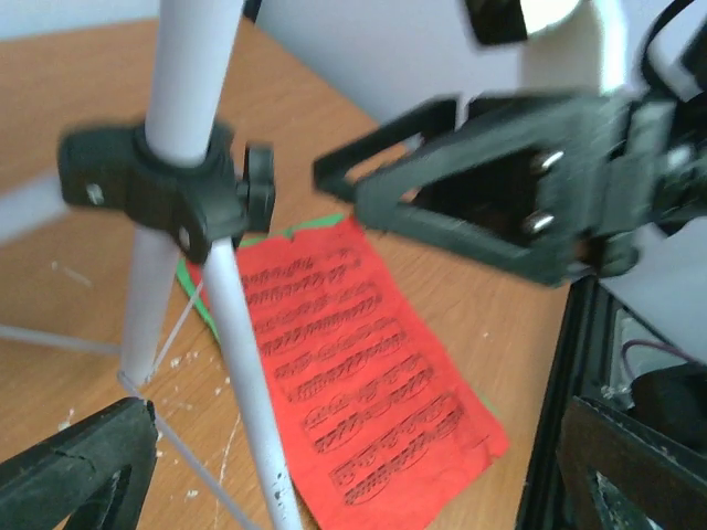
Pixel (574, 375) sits 21.1 inches from the camera.
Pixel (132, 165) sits 4.5 inches from the camera.
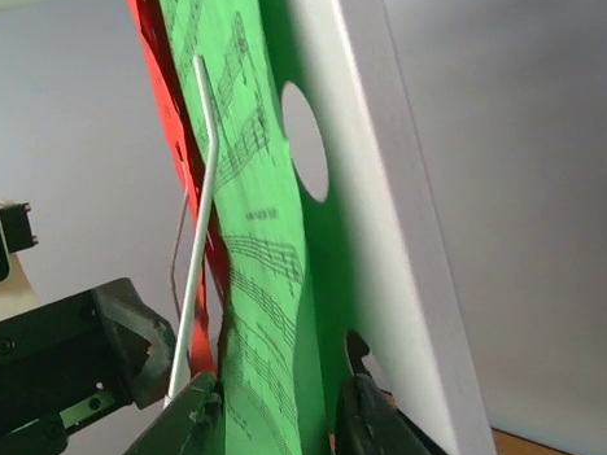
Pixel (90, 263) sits 32.4 inches from the camera.
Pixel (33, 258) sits 30.5 inches from the camera.
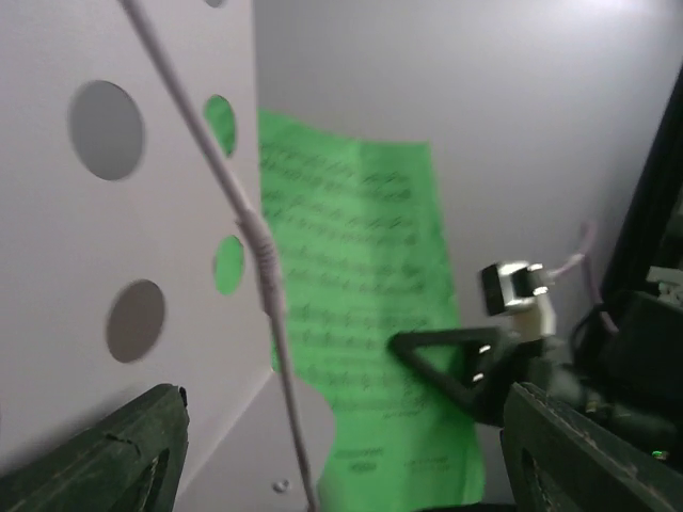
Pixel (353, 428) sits 11.3 inches from the camera.
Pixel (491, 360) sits 11.4 inches from the camera.
